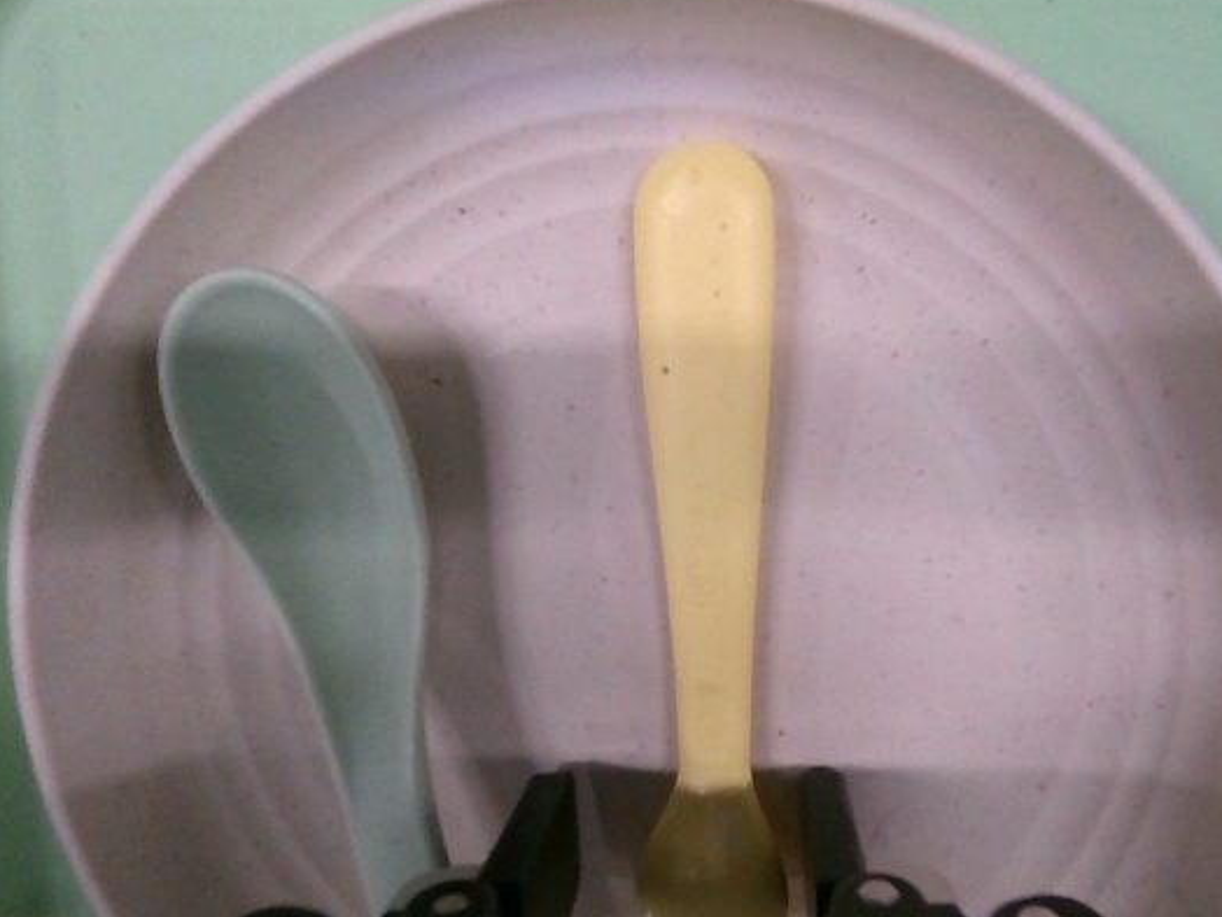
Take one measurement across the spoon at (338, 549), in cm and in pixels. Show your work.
True size ≈ 8.0 cm
Opposite edges: (222, 274), (426, 758)
Apparent size = √((426 − 222)² + (758 − 274)²) = 525 px
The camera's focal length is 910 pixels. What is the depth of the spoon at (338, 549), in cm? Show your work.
Distance = focal length × true size ÷ apparent size = 910 × 8.0 ÷ 525 = 13.9 cm
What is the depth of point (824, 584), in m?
0.150
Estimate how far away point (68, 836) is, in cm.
14.3
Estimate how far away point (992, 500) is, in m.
0.147
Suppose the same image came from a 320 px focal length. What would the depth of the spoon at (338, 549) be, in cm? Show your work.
Distance = focal length × true size ÷ apparent size = 320 × 8.0 ÷ 525 = 4.9 cm
